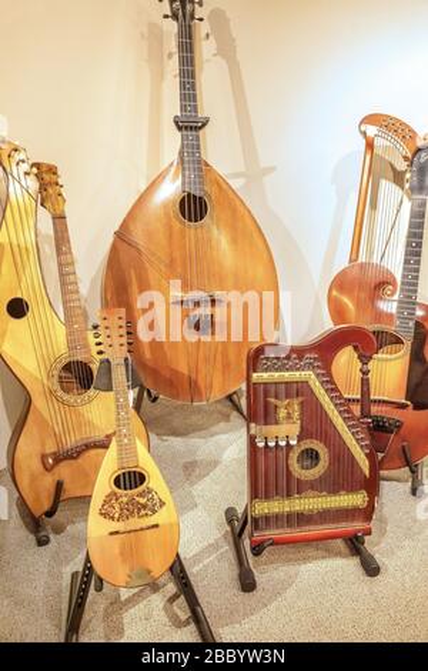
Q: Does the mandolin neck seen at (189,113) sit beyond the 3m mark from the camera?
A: nope
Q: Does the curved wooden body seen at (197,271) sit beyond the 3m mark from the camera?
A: nope
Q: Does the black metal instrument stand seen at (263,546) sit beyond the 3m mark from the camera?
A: nope
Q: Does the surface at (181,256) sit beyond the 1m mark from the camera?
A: yep
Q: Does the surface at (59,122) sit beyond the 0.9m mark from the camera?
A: yep
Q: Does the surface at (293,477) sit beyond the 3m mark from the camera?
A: nope
